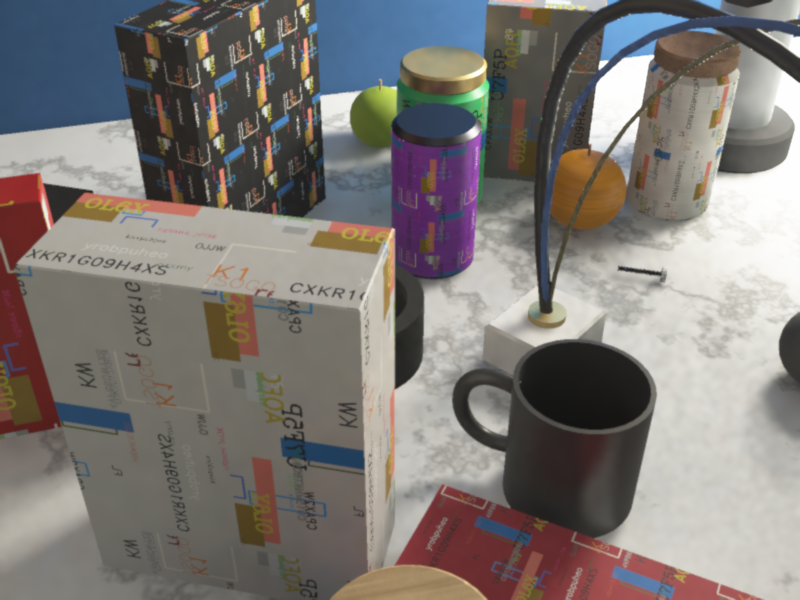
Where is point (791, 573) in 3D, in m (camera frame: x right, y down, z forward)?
(0.213, 0.149, 0.503)

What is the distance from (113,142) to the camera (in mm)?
910

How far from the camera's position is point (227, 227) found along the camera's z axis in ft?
1.345

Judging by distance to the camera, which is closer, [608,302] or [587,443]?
[587,443]

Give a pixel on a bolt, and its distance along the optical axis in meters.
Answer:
(646, 271), 0.721 meters

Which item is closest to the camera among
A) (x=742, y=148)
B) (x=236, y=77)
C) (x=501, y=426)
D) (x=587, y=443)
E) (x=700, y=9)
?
(x=700, y=9)

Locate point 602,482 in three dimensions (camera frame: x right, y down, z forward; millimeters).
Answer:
(108, 98, 494)

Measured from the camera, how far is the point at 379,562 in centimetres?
49.1

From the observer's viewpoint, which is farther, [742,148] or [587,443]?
[742,148]

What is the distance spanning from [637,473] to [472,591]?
0.695 ft

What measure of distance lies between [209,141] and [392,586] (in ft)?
1.333

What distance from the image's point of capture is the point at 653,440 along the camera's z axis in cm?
58.4

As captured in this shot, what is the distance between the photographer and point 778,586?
1.629ft

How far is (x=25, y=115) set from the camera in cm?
92.1

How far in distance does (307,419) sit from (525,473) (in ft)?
0.522

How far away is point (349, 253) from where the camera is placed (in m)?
0.394

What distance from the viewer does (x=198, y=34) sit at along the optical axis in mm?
607

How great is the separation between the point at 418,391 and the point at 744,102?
0.444 metres
